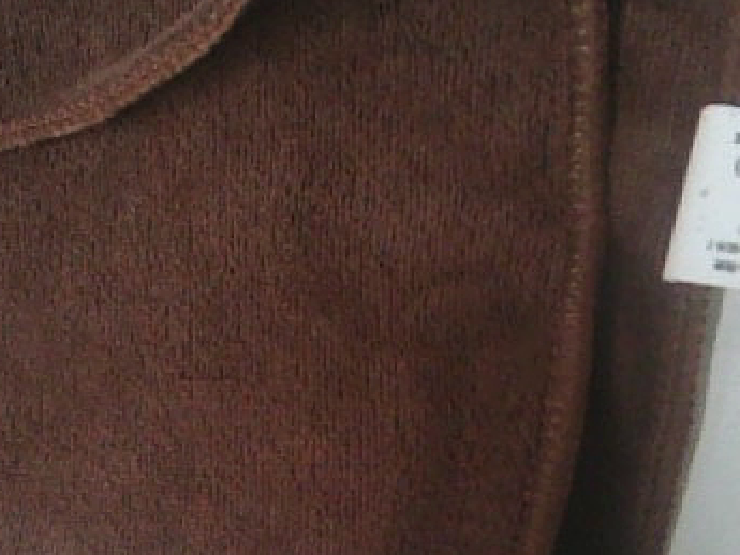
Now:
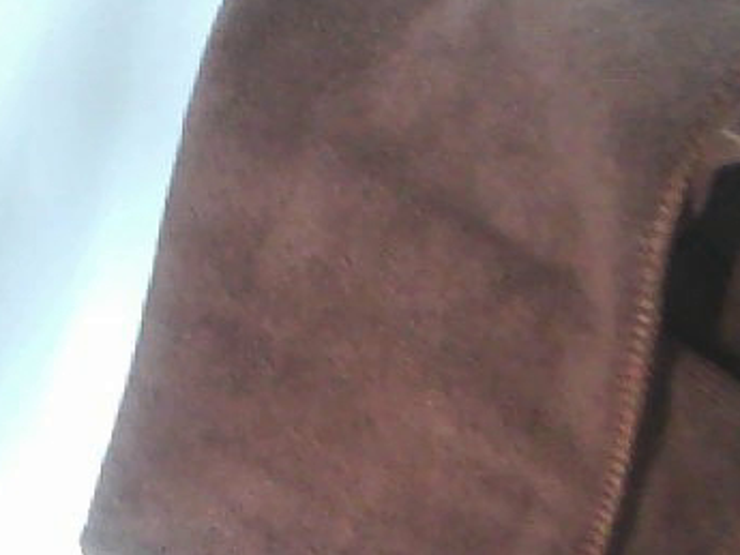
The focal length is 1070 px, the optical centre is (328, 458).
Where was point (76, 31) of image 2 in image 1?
out of view
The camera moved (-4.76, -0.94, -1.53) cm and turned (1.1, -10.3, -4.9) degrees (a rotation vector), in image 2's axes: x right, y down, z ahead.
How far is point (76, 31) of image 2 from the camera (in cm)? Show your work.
Match in image 1: out of view, so can't triangulate
Depth by eye ≈ 33.1 cm
